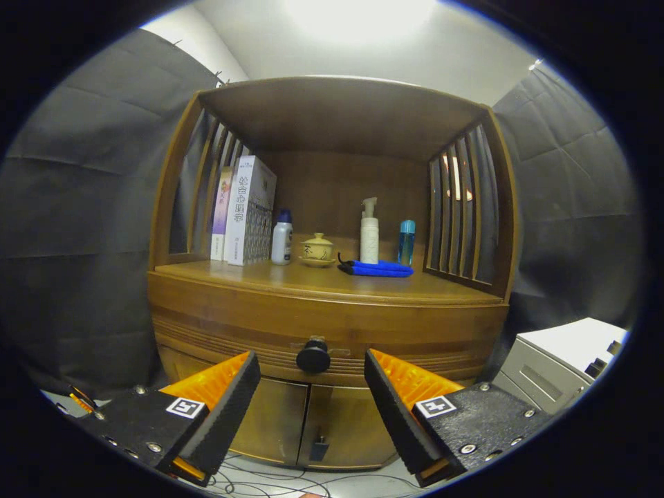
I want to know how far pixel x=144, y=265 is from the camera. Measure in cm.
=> Its depth is about 68.3 cm.
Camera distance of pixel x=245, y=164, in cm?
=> Roughly 40.0 cm.
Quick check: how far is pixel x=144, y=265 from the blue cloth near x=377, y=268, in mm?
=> Just about 876 mm.
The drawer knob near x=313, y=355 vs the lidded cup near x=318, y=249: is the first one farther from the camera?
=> No
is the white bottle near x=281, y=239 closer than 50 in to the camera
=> Yes
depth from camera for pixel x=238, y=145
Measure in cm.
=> I'd say 49.7 cm.
